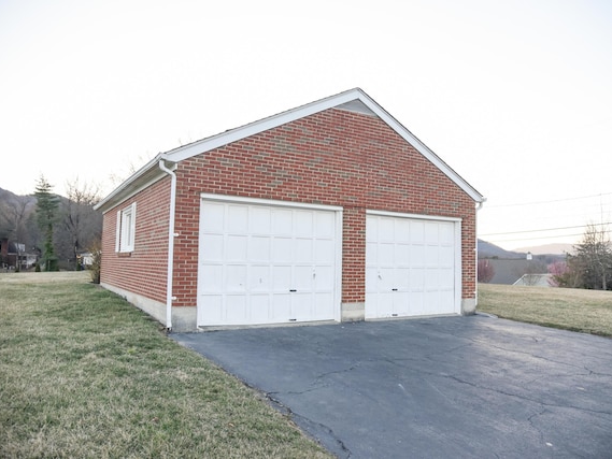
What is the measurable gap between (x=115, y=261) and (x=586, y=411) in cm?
1292

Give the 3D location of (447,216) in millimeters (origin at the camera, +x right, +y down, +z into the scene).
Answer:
(3758, -348, 10466)

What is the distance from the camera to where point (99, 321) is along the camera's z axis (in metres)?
7.72

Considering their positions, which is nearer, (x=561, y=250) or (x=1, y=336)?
(x=1, y=336)

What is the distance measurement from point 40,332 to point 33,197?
57189 millimetres

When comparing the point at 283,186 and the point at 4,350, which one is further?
the point at 283,186

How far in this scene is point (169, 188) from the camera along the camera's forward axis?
7620mm

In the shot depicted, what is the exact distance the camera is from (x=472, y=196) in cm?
1086

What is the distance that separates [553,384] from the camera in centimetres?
493

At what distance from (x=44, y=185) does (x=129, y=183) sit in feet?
157

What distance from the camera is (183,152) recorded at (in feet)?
24.4

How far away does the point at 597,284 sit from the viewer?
29.8 metres

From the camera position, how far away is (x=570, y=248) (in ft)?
114

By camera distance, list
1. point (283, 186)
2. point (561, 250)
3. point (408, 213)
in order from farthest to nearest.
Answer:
point (561, 250) > point (408, 213) > point (283, 186)

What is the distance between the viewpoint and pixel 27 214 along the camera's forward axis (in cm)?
6088

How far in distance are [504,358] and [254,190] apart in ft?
17.5

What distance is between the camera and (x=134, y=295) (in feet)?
33.0

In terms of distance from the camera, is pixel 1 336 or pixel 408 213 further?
pixel 408 213

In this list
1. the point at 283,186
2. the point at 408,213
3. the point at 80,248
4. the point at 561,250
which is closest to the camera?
the point at 283,186

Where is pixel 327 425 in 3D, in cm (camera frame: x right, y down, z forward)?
(20, 176, 361)

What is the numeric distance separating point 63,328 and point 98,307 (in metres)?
2.44

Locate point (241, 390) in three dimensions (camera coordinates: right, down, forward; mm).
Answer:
(-679, 1703, 4253)

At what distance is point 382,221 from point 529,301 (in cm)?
812
